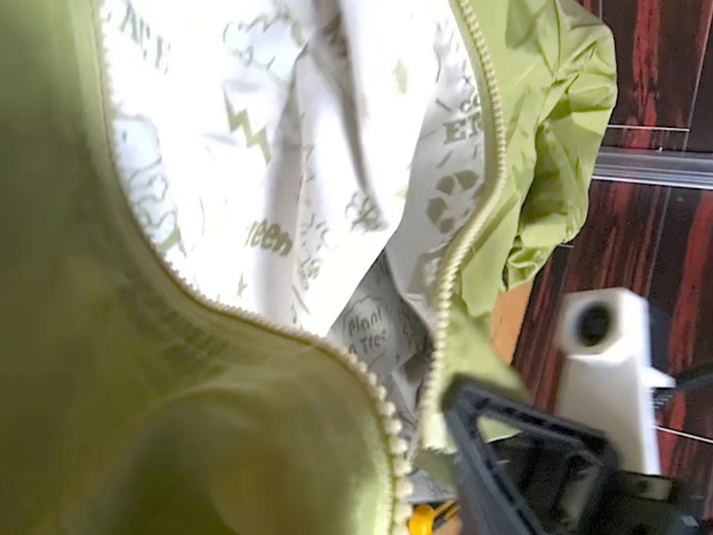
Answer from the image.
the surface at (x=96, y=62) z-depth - 6.0 inches
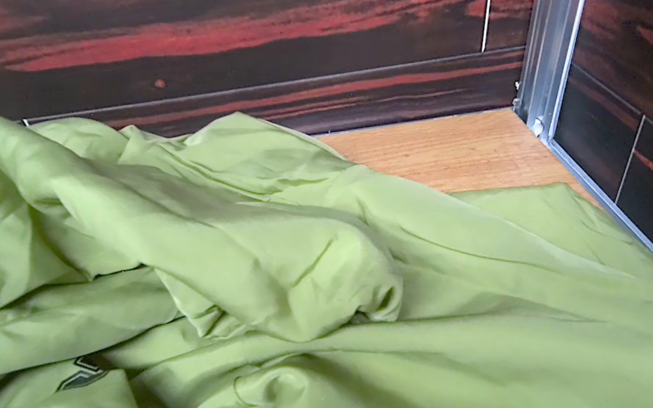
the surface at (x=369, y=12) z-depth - 16.2 inches
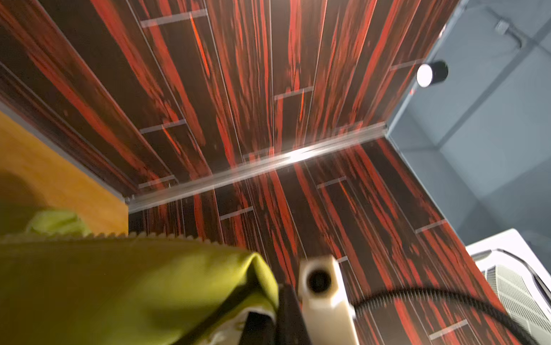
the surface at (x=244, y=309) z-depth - 3.6 inches
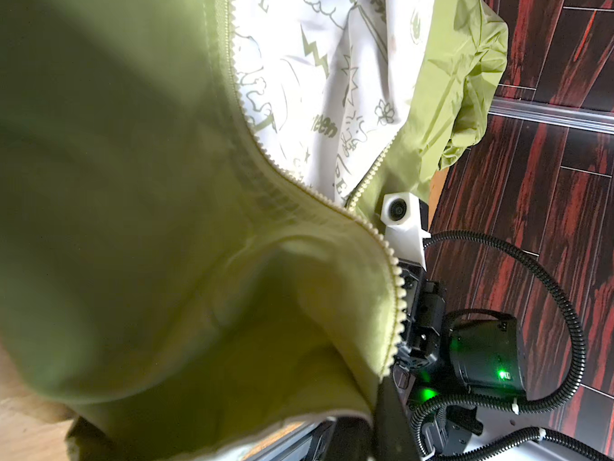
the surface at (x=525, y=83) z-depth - 25.9 inches
